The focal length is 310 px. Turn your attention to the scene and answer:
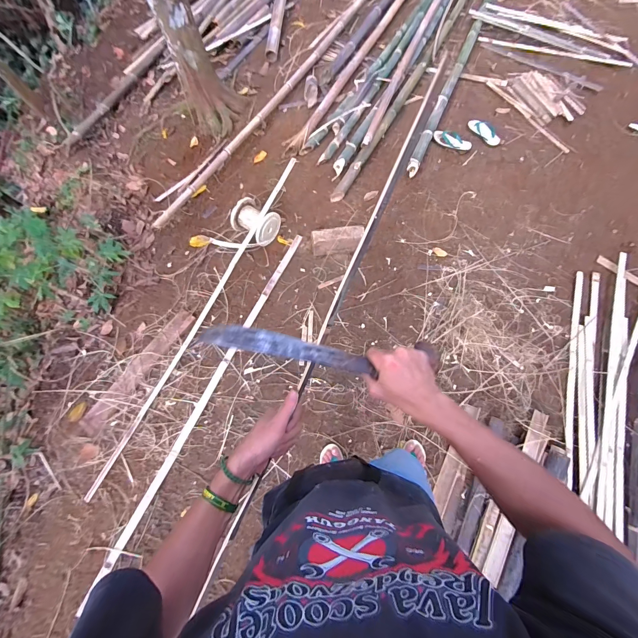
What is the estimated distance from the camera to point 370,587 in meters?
0.261

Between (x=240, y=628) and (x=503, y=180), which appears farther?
(x=503, y=180)

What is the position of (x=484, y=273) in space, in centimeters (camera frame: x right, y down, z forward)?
(89.2, -24.8, 168.4)

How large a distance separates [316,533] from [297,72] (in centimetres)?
270.5

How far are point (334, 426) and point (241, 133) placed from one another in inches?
74.03

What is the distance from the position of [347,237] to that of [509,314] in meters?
0.916

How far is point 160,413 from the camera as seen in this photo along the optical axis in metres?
1.482

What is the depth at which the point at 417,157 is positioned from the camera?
186.8 centimetres

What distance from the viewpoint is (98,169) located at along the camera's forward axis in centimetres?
211.1

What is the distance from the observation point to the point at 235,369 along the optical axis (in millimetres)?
1535

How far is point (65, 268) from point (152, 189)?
0.707 meters

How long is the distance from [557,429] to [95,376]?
2.229 metres

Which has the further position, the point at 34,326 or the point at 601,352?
the point at 34,326

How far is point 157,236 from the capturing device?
6.241ft

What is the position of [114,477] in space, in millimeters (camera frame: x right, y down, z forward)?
(-915, 709, 1395)

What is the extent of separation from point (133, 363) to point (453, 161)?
7.095 ft

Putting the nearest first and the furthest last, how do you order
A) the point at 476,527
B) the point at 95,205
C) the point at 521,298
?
the point at 476,527 < the point at 521,298 < the point at 95,205

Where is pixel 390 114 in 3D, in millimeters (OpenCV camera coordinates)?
(482, -1378, 2100)

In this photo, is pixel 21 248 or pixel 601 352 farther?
pixel 21 248

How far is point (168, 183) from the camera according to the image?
1.995 meters

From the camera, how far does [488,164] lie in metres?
1.921

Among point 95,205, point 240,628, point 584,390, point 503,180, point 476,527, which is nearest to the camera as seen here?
point 240,628

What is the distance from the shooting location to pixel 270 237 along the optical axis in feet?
5.675
